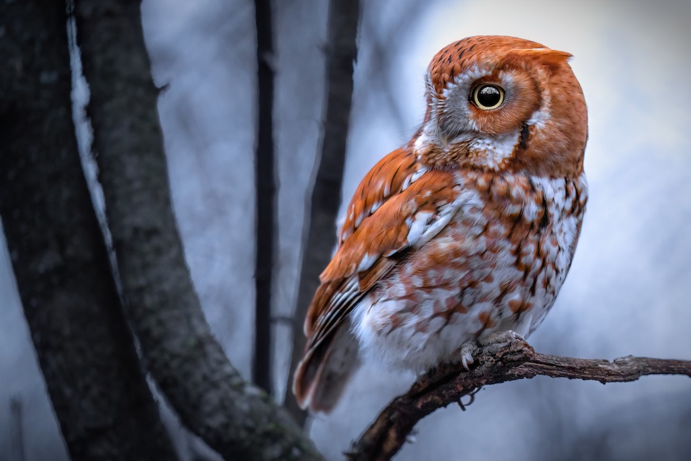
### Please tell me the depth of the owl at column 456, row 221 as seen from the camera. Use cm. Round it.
37 cm

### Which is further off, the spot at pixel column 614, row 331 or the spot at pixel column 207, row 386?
the spot at pixel column 614, row 331

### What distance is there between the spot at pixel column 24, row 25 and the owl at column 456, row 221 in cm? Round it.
24 cm

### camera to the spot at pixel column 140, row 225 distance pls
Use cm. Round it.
40 cm

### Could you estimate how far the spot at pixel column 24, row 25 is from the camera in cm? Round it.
39 cm

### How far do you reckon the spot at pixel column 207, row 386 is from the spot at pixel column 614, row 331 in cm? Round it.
25 cm

